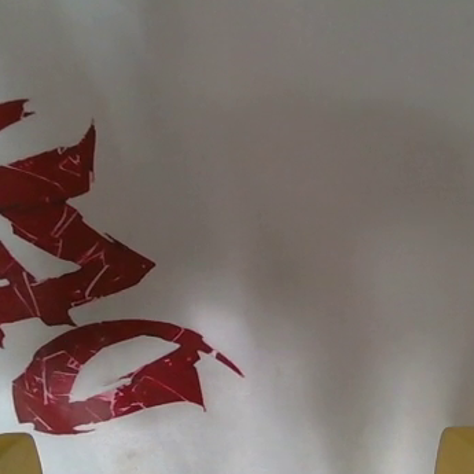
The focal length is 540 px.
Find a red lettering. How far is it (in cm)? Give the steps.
Position in the image: (168, 381)
Edges: (114, 322), (132, 412)
Apparent span = √((132 - 114)² + (412 - 322)²) = 92 px
Physical span ≈ 2.2 cm
Distance from the camera = focal length · physical span / apparent span = 540 · 2.2 / 92 = 12.9 cm
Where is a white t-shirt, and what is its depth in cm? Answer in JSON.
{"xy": [232, 209], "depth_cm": 11.7}
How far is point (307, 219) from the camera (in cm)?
11.5
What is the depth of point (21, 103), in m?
0.121
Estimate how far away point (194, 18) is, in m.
0.113
